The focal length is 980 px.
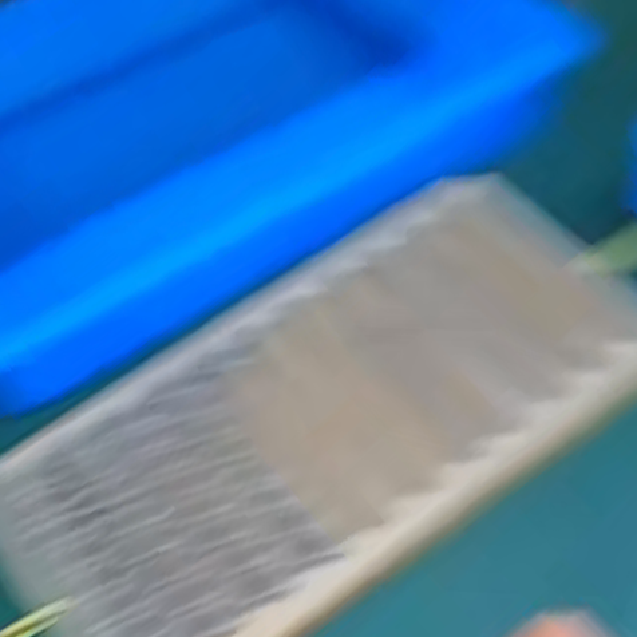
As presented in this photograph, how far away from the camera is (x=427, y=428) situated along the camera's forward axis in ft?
1.721

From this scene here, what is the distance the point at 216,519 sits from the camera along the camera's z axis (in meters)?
0.492

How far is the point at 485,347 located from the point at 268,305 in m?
0.127

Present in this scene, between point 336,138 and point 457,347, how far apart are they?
229 millimetres

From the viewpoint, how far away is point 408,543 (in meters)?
0.484

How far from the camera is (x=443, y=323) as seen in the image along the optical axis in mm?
566

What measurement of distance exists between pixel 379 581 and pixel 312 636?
0.139 feet

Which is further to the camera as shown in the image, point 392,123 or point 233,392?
point 392,123

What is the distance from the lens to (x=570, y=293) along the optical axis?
22.69 inches

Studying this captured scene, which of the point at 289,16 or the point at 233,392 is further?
the point at 289,16

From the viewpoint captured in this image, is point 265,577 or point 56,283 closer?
point 265,577

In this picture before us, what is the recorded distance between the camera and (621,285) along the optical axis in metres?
0.580

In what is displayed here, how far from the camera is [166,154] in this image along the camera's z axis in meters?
0.730

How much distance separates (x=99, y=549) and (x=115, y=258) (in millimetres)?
297

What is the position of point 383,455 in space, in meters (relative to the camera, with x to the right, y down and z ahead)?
(0.034, 0.072, 0.514)

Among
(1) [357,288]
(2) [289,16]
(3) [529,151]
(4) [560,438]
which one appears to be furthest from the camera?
(2) [289,16]

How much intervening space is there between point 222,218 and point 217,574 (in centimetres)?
33.0

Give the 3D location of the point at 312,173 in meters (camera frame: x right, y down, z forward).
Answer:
(-0.005, -0.107, 0.727)

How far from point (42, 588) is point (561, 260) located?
0.346 meters

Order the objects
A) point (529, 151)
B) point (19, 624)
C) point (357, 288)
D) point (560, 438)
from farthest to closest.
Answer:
point (529, 151)
point (357, 288)
point (560, 438)
point (19, 624)

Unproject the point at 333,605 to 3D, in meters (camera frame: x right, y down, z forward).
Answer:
(0.007, 0.138, 0.467)

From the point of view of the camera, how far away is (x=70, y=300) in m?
0.708

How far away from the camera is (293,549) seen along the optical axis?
18.97 inches
